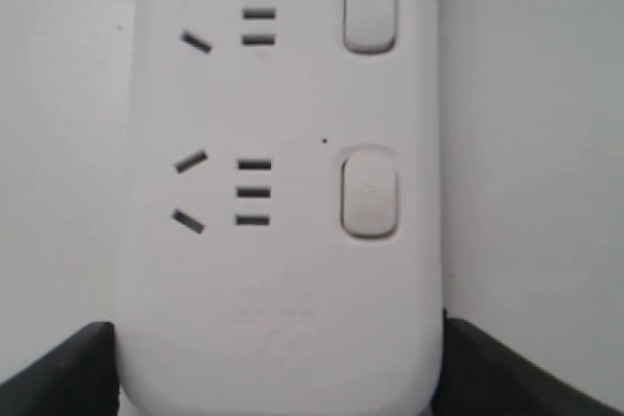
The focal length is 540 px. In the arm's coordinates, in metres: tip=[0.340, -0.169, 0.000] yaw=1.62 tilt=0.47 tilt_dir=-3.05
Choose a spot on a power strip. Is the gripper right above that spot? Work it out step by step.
Power strip: pixel (275, 250)
Going straight down, the gripper lands at: (279, 381)
Error right in the image ≈ -0.001 m
Error up in the image ≈ 0.028 m
Image right, in the arm's axes = (cos(yaw), sin(yaw)) = (cos(1.62), sin(1.62)) = (-0.049, 0.999)
Image up, in the arm's axes = (-sin(yaw), cos(yaw)) = (-0.999, -0.049)
Move = error right × image right + error up × image up = -0.001 × (-0.049, 0.999) + 0.028 × (-0.999, -0.049) = (-0.028, -0.002) m
Goal = tip + move = (0.340, -0.169) + (-0.028, -0.002) = (0.312, -0.171) m
Distance to move = √((-0.028)² + (-0.002)²) = 0.028 m
Lined up (within 0.02 m)? 0.028 ≥ 0.02, so no
